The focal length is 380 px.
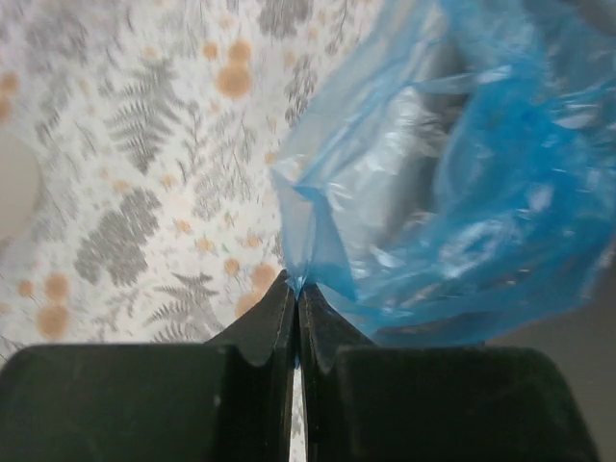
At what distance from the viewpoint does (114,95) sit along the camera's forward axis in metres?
0.486

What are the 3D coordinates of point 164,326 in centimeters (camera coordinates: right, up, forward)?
(-15.8, -10.7, 43.6)

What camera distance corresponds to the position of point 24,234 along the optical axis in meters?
0.459

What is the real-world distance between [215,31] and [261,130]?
15.5cm

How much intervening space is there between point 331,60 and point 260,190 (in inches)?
7.62

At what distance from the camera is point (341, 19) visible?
494 millimetres

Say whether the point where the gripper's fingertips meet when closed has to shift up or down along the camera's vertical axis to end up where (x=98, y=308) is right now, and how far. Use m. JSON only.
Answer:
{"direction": "down", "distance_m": 0.069}

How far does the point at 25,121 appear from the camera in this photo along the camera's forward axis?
1.588ft

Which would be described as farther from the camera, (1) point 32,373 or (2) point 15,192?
(2) point 15,192

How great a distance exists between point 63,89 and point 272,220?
331 mm

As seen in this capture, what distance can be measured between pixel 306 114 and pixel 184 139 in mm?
156

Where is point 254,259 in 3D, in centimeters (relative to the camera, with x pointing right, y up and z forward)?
(-5.4, -2.9, 44.6)

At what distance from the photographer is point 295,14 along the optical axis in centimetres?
49.7

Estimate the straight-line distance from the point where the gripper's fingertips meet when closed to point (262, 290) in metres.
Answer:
0.297

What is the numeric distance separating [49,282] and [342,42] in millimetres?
472

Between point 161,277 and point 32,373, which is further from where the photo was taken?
point 161,277

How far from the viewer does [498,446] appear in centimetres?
2.9

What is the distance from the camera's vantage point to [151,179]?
18.34 inches

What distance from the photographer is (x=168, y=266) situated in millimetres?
448

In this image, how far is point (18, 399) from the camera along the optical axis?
31 millimetres

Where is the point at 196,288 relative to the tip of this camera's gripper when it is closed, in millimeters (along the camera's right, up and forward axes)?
(-120, -45, 293)

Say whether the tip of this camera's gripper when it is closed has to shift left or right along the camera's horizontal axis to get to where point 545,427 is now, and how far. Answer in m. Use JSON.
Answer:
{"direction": "right", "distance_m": 0.021}

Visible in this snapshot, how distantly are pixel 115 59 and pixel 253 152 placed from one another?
0.230m

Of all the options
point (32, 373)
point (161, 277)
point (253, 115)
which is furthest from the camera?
point (253, 115)

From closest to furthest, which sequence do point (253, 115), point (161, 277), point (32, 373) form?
1. point (32, 373)
2. point (161, 277)
3. point (253, 115)

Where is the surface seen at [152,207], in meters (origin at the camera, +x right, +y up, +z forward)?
(-0.181, 0.033, 0.460)

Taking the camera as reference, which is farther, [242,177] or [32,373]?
[242,177]
